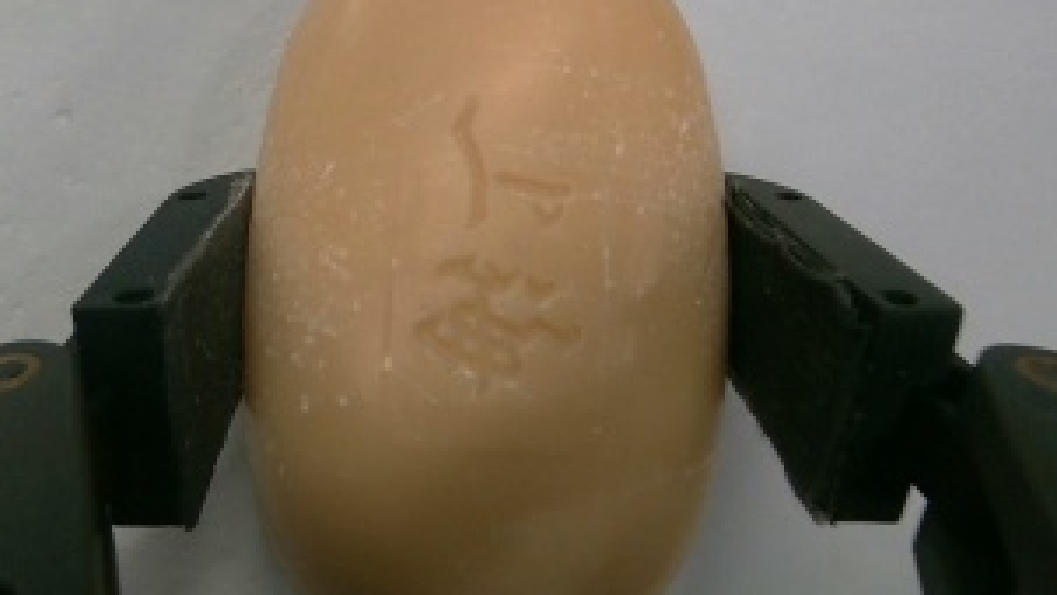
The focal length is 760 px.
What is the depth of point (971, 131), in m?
0.12
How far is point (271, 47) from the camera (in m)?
0.11
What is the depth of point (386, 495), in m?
0.07
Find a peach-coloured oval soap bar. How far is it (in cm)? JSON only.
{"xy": [488, 250], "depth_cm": 7.5}
